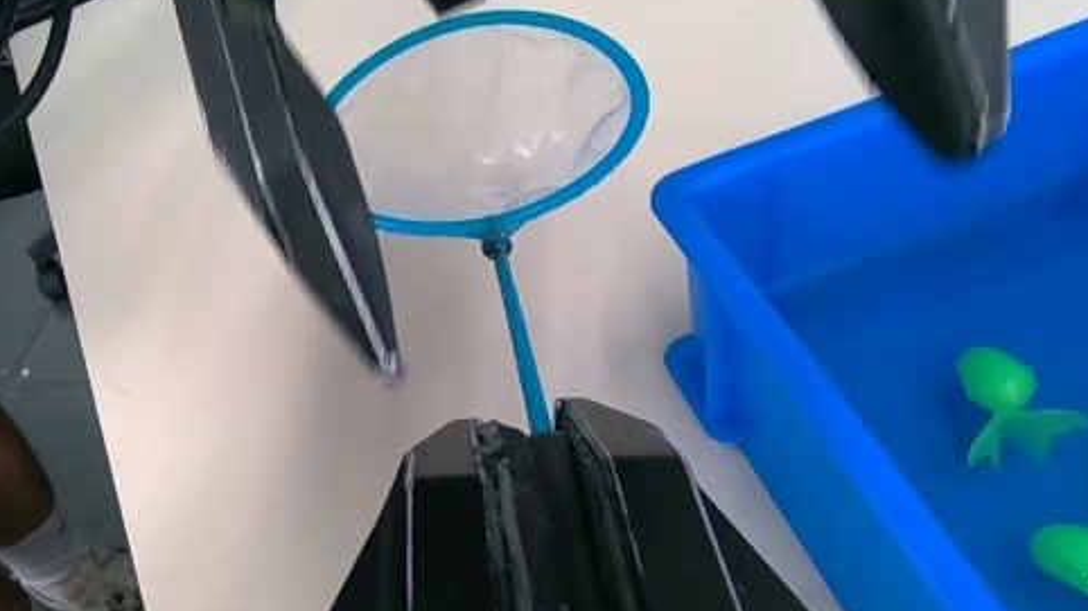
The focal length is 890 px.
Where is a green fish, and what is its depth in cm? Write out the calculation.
Location: (998, 379)
Opposite edges: (1020, 360), (1032, 454)
Span in the image = √((1032 - 1020)² + (454 - 360)²) = 95 px
Real span ≈ 2.8 cm
Distance from the camera = focal length · real span / span in the image = 890 · 2.8 / 95 = 26.2 cm
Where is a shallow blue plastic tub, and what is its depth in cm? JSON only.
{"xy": [788, 384], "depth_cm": 21.2}
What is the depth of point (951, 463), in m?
0.259
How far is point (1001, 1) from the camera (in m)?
0.103
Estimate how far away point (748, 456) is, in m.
0.275
